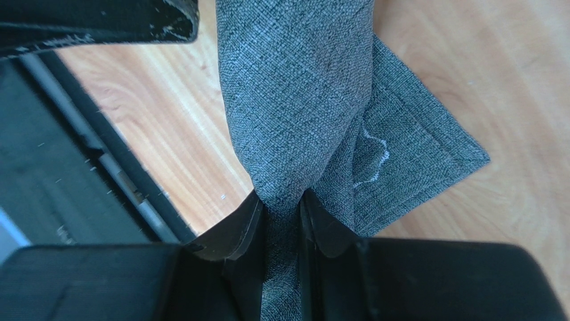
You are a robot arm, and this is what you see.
Operator: What distance is the crumpled dark grey felt-like napkin at column 294, row 87 from the camera at?
(a) 10.3 cm
(b) 5.7 cm
Robot: a
Operator: Please tell me the depth of pixel column 267, row 296 as seen from the camera.
(a) 48.4 cm
(b) 24.3 cm
(c) 12.2 cm
Robot: c
Operator: What's the distance from my viewpoint to pixel column 531, row 139?
(a) 12.6 cm
(b) 6.1 cm
(c) 25.9 cm
(d) 3.0 cm
Robot: a
Operator: Depth-wise, which is further back, pixel column 73, row 160 or pixel column 365, row 91?
(a) pixel column 73, row 160
(b) pixel column 365, row 91
Robot: a
Operator: how far away is pixel column 352, row 215 from the camera in this shot
(a) 25.8 cm
(b) 45.9 cm
(c) 8.1 cm
(d) 14.5 cm
Robot: d
Operator: What's the length of the vector from the crumpled dark grey felt-like napkin at column 294, row 87 to pixel column 365, row 91?
(a) 13.2 cm
(b) 3.5 cm
(c) 5.4 cm
(d) 8.5 cm
Robot: b
Operator: Measure pixel column 448, row 116 to pixel column 531, row 139, straight line.
(a) 1.8 cm
(b) 3.7 cm
Robot: b
Operator: How far does pixel column 455, row 122 lie from the point of view of this shot?
(a) 27.9 cm
(b) 13.1 cm
Robot: b
